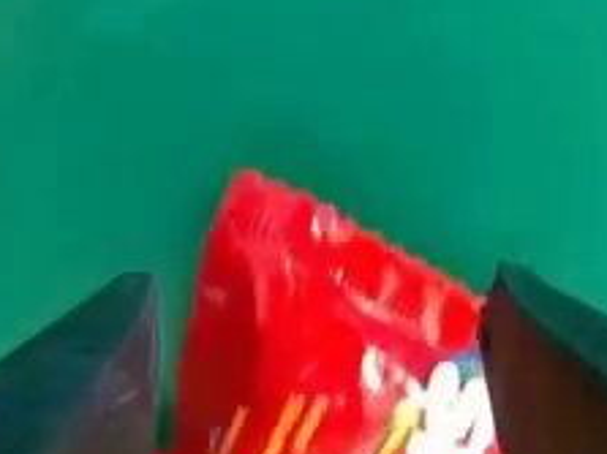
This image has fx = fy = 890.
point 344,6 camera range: 124 millimetres
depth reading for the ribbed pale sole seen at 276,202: not in frame
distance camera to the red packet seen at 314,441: 123 millimetres
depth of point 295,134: 128 millimetres
